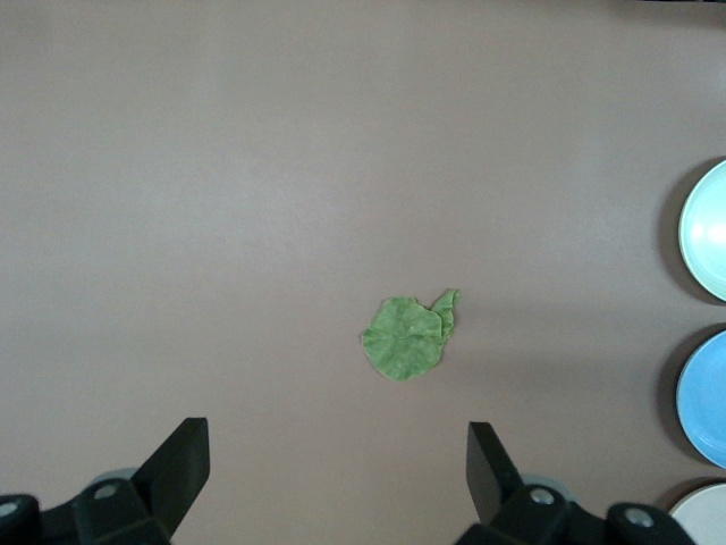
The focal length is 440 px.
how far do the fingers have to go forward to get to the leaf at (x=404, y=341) 42.8 centimeters
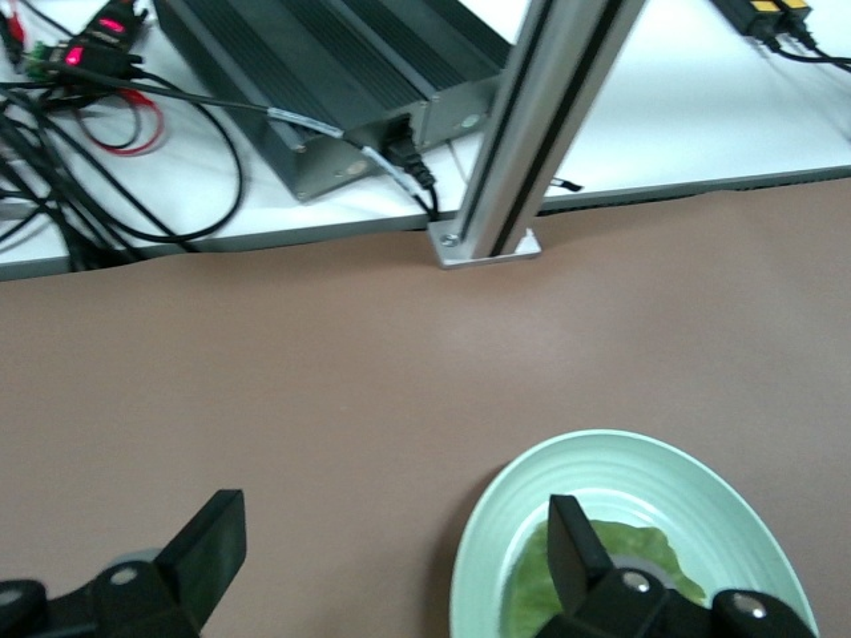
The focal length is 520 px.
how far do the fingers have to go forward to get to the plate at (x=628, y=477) 14.6 centimeters
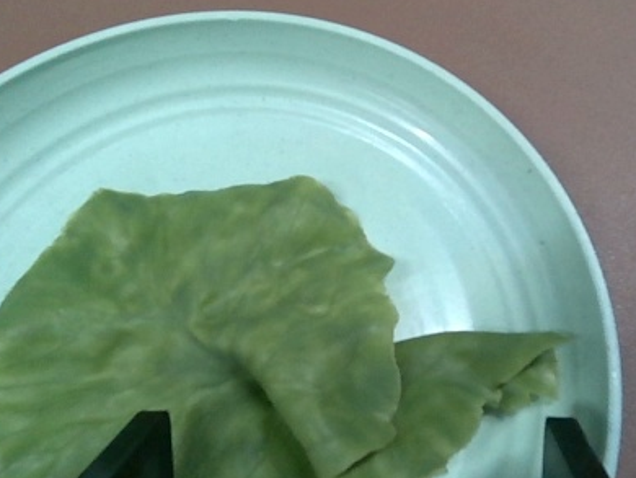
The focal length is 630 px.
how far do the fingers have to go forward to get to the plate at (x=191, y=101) 4.1 centimeters
